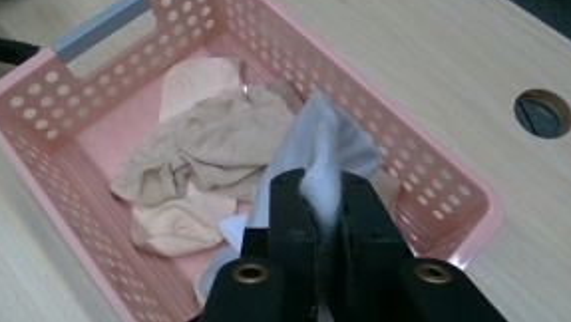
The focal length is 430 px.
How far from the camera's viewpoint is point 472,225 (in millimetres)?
260

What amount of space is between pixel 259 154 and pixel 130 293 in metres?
0.135

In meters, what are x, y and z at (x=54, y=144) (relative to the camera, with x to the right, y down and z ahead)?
(-0.192, -0.014, 0.356)

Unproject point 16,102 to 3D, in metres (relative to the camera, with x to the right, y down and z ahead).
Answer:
(-0.193, -0.042, 0.307)

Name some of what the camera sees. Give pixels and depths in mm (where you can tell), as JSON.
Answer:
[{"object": "grey fabric", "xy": [321, 154]}, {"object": "grey handle", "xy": [102, 26], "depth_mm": 319}]

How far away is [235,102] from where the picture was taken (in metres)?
0.362

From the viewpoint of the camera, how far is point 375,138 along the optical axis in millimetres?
319

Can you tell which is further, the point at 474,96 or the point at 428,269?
the point at 474,96

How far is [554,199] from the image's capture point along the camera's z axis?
0.344 meters

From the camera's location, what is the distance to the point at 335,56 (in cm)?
30.1

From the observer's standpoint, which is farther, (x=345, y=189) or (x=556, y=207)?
(x=556, y=207)

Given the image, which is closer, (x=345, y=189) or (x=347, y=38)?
(x=345, y=189)

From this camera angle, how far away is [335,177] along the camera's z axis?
9.6 cm

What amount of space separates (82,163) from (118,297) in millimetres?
160

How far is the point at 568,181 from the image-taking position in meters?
0.350

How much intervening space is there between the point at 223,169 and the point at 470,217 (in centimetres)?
17.8

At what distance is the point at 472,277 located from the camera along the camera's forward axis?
1.048 ft

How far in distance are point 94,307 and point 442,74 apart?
1.141ft
